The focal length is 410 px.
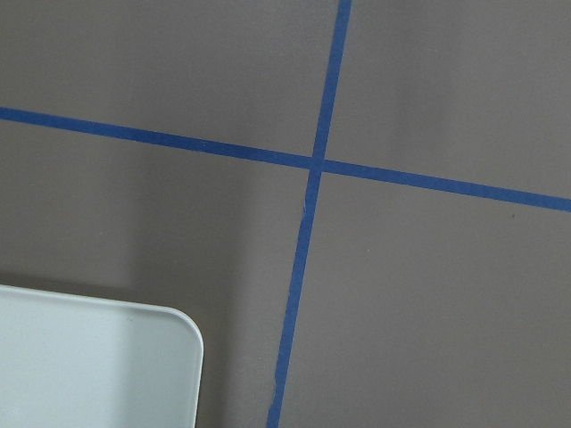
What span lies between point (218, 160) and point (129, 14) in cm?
13.6

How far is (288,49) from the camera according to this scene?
0.332m

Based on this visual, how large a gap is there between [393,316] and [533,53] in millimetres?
243

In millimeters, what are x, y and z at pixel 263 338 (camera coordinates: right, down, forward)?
(-19, 106, 346)

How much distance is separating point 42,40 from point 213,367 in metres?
0.303

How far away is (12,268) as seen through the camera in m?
0.343

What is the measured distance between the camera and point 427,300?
0.344 metres

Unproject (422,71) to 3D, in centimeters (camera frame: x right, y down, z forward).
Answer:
(11.0, -11.4, 33.2)

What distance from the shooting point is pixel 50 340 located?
0.344 meters

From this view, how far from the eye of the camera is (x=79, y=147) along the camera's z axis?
0.337 metres

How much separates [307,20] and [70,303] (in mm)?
302

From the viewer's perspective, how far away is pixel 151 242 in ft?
1.120

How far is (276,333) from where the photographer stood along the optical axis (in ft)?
1.136

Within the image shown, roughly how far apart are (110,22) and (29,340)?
271 millimetres

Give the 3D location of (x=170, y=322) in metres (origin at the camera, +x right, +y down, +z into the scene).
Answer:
(-0.095, 0.091, 0.342)

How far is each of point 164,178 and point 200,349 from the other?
0.144 m

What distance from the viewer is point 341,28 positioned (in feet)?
1.084

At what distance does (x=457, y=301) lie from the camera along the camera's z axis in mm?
344
